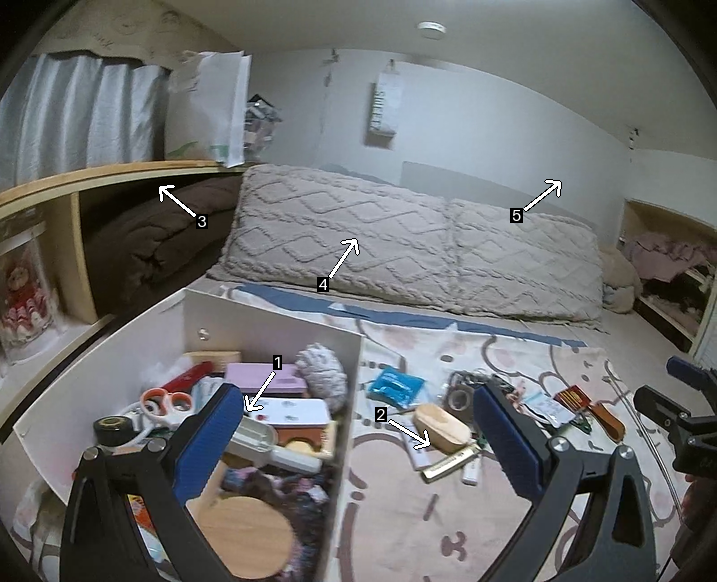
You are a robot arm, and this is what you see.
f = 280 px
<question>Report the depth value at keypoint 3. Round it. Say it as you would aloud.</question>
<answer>Fifty-four centimetres</answer>
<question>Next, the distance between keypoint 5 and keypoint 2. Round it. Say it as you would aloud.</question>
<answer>One hundred forty-two centimetres</answer>
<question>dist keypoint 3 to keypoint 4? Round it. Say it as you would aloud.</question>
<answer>Fifty-six centimetres</answer>
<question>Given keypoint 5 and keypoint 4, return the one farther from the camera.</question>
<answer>Keypoint 5</answer>
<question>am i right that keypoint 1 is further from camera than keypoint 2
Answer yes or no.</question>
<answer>No</answer>
